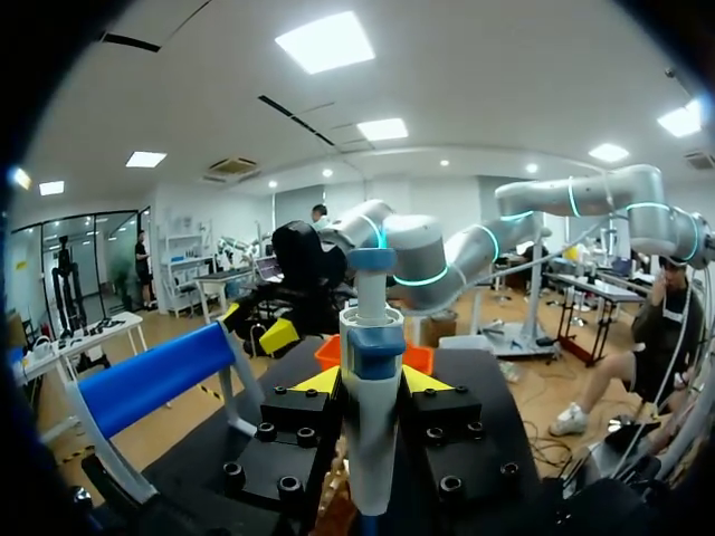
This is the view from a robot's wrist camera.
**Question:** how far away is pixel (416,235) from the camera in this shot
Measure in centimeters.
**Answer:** 36.4

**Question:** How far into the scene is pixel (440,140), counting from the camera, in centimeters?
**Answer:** 306.7

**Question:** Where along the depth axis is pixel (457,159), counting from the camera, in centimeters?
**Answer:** 364.1

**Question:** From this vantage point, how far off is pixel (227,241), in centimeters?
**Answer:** 243.5

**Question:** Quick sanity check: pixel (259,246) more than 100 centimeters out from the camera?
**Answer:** yes

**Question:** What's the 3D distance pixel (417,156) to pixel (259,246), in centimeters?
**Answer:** 296.3

